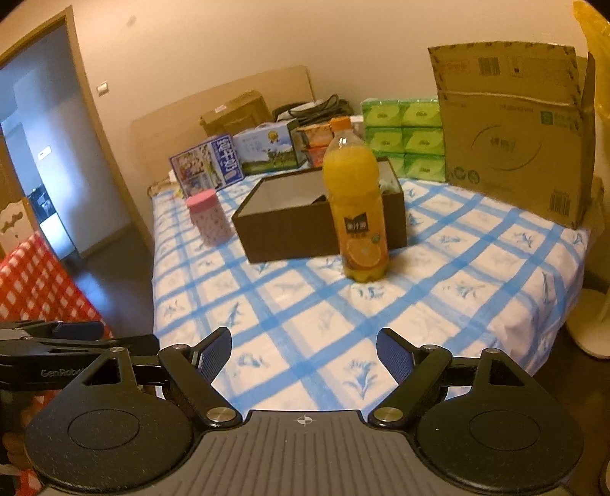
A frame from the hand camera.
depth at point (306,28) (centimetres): 155.1
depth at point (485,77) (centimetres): 44.4
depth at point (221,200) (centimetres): 106.7
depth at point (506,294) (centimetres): 36.8
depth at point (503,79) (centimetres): 40.6
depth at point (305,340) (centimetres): 41.9
